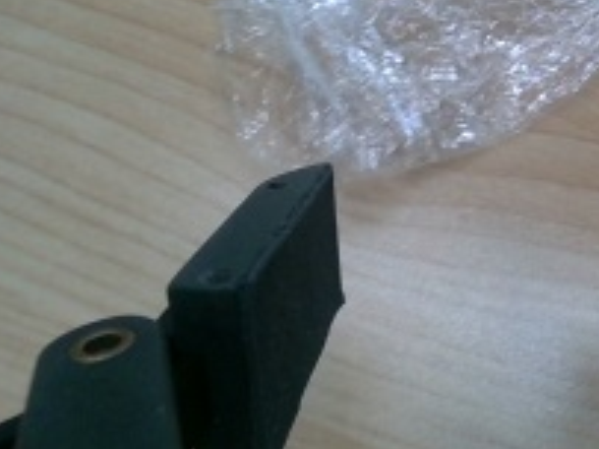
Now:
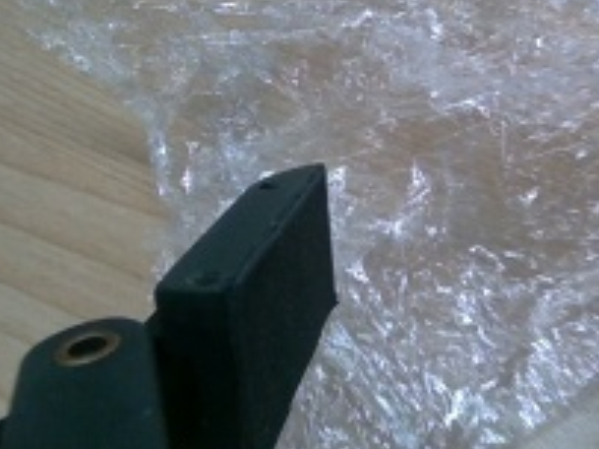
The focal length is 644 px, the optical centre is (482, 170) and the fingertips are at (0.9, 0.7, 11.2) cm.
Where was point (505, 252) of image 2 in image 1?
[476, 20]
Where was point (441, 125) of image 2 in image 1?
out of view
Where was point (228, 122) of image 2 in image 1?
out of view
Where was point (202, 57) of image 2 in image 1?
out of view
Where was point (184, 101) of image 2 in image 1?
out of view
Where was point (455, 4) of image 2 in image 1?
out of view
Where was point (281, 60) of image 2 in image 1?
out of view
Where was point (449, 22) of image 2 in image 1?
out of view
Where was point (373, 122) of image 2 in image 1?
out of view
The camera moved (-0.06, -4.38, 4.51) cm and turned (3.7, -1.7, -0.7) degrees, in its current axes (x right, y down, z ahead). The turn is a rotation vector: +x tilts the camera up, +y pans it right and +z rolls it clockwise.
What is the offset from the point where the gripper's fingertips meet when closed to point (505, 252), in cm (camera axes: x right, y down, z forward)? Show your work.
Match in image 1: (476, 20)
Lens distortion: small
Without the rotation = (476, 20) rotated by (-3.7, 1.7, 0.7) degrees = (497, 63)
Shift in y = 63 − 252 = -189 px
Pixels from centre = 63 − 170 = -107 px
Depth = (focal length × move down − pixels from centre × move ahead) ÷ shift = (644 × (-4.38) − (-107) × 4.51) ÷ (-189) = (-2820.72 − (-482.57)) ÷ (-189) = -2338.15 ÷ (-189) = 12.4 cm
Right of the camera = (x − centre x) × depth ÷ focal length = (505 − 482) × 12.4 ÷ 644 = 0.4 cm
Down from the camera = (y − centre y) × depth ÷ focal length = (252 − 170) × 12.4 ÷ 644 = 1.6 cm
Offset = (right, down, depth) − fingertips = (0.4, 1.6, 12.4) − (0.9, 0.7, 11.2) = (-0.5, 0.9, 1.2) cm
Is that point where the fingertips would close? maybe
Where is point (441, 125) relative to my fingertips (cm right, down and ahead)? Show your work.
Match in image 1: out of view, so can't triangulate
Estimated depth ≈ 13.6 cm
Right of the camera = (x − centre x) × depth ÷ focal length = (441 − 482) × 13.6 ÷ 644 = -0.9 cm
Down from the camera = (y − centre y) × depth ÷ focal length = (125 − 170) × 13.6 ÷ 644 = -1.0 cm
Offset = (right, down, depth) − fingertips = (-0.9, -1.0, 13.6) − (0.9, 0.7, 11.2) = (-1.8, -1.7, 2.4) cm
Is that point where the fingertips would close? no
